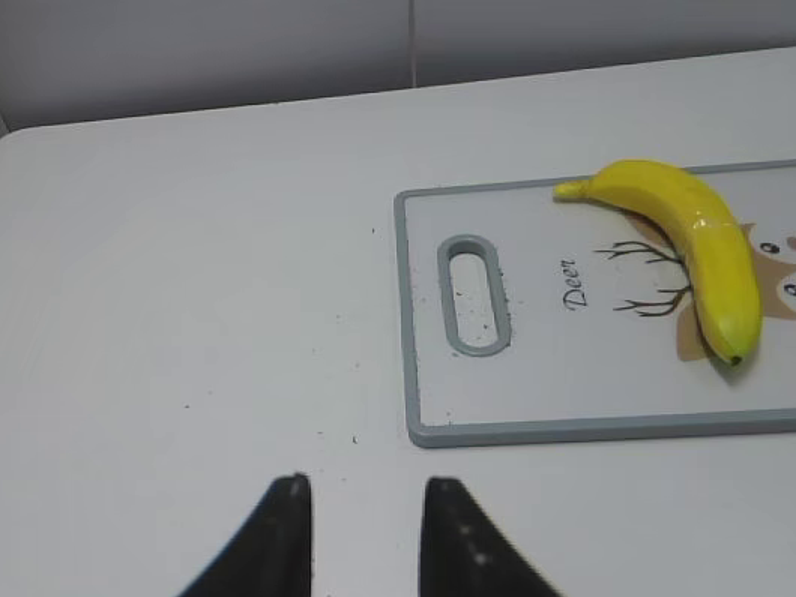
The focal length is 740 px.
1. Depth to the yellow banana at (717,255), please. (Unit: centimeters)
42.3
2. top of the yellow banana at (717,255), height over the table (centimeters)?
4.2
